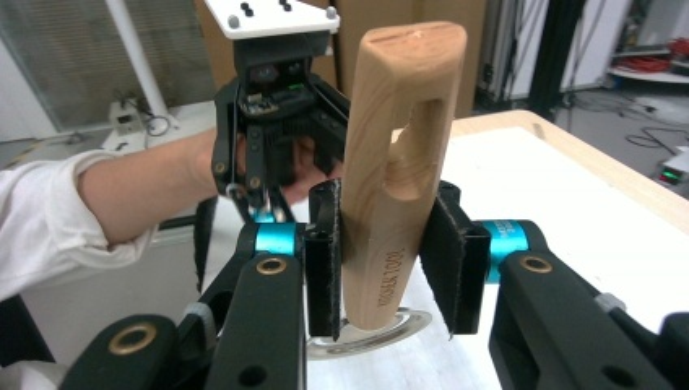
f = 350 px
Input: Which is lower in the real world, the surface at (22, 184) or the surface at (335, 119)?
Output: The surface at (22, 184)
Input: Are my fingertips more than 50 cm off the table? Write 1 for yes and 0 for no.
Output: 0
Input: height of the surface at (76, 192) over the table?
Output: 11.9 cm
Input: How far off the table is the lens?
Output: 27.0 cm
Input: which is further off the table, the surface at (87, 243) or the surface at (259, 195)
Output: The surface at (259, 195)
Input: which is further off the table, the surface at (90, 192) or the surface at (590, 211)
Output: The surface at (90, 192)
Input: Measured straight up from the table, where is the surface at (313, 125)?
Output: 18.2 cm
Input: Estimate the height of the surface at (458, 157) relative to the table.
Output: 0.0 cm
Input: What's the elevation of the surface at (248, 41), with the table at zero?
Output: 23.7 cm
